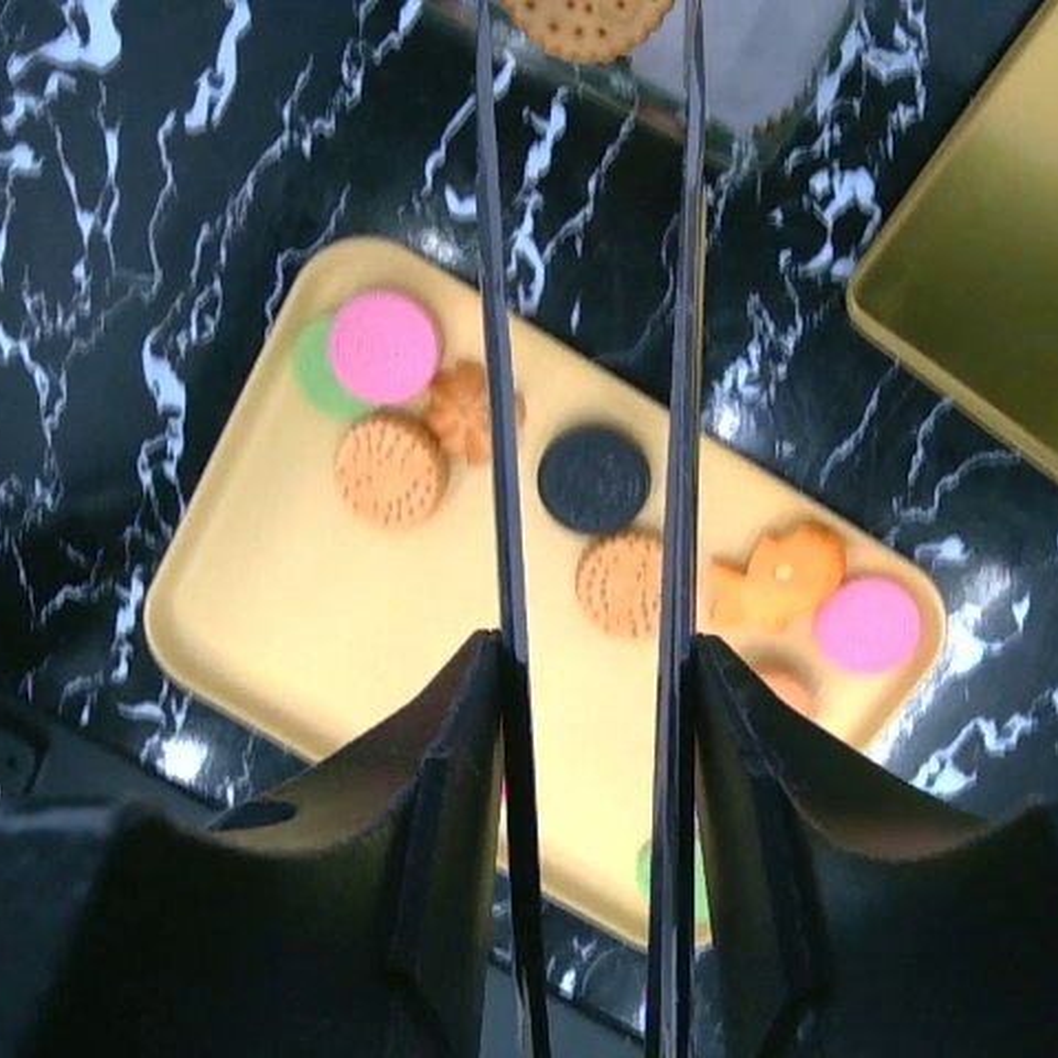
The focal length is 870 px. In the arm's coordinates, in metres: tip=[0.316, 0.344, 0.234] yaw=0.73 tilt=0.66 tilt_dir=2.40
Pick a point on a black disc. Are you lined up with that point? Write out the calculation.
Black disc: at (591, 479)
Going straight down, the gripper lands at: (644, 480)
Offset right in the picture ≈ -0.021 m
Offset up in the picture ≈ 0.000 m
Picture right, in the arm's axes = (cos(yaw), sin(yaw)) = (cos(0.73), sin(0.73)) = (0.745, 0.667)
Picture up, in the arm's axes = (-sin(yaw), cos(yaw)) = (-0.667, 0.745)
Move = offset right × picture right + offset up × picture up = -0.021 × (0.745, 0.667) + 0.000 × (-0.667, 0.745) = (-0.016, -0.014) m
New position = tip + move = (0.316, 0.344) + (-0.016, -0.014) = (0.300, 0.330) m
Distance to move = √((-0.016)² + (-0.014)²) = 0.021 m
Lined up (within 0.02 m)? 0.021 ≥ 0.02, so no
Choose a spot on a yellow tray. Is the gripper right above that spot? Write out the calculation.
Yellow tray: at (307, 618)
Going straight down, the gripper lands at: (644, 480)
Offset right in the picture ≈ -0.154 m
Offset up in the picture ≈ -0.065 m
Picture right, in the arm's axes = (cos(yaw), sin(yaw)) = (cos(0.73), sin(0.73)) = (0.745, 0.667)
Picture up, in the arm's axes = (-sin(yaw), cos(yaw)) = (-0.667, 0.745)
Move = offset right × picture right + offset up × picture up = -0.154 × (0.745, 0.667) + (-0.065) × (-0.667, 0.745) = (-0.071, -0.151) m
New position = tip + move = (0.316, 0.344) + (-0.071, -0.151) = (0.245, 0.193) m
Distance to move = √((-0.071)² + (-0.151)²) = 0.167 m
Lined up (within 0.02 m)? 0.167 ≥ 0.02, so no
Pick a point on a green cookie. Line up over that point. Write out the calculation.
Green cookie: at (318, 380)
Going straight down, the gripper lands at: (644, 480)
Offset right in the picture ≈ -0.133 m
Offset up in the picture ≈ 0.041 m
Picture right, in the arm's axes = (cos(yaw), sin(yaw)) = (cos(0.73), sin(0.73)) = (0.745, 0.667)
Picture up, in the arm's axes = (-sin(yaw), cos(yaw)) = (-0.667, 0.745)
Move = offset right × picture right + offset up × picture up = -0.133 × (0.745, 0.667) + 0.041 × (-0.667, 0.745) = (-0.126, -0.058) m
New position = tip + move = (0.316, 0.344) + (-0.126, -0.058) = (0.190, 0.286) m
Distance to move = √((-0.126)² + (-0.058)²) = 0.139 m
Lined up already (within 0.02 m)? 0.139 ≥ 0.02, so no
